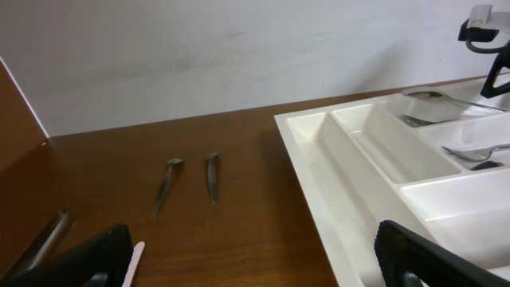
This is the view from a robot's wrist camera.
Input: Copying the photo's arrangement of the fork @ column 475, row 155 and the long metal handle @ column 40, row 249 onto a shelf, which side would the fork @ column 475, row 155 occupy, right or left? Answer in JSON.
Output: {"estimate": "right"}
Input: If the camera rolled a full turn around its lens axis, which side of the image would the fork @ column 475, row 155 be on, left or right? Answer in JSON.
Output: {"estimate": "right"}
Input: To back off from the long metal handle @ column 40, row 249, should the gripper head right or left in the camera's view? Answer in JSON.
Output: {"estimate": "right"}
